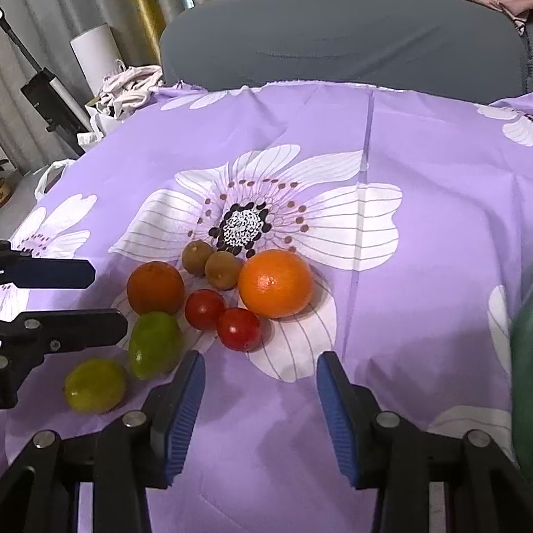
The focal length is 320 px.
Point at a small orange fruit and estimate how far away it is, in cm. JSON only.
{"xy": [274, 281], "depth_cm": 17.9}
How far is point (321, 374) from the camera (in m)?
0.113
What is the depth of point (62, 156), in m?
1.578
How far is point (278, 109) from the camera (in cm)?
40.2
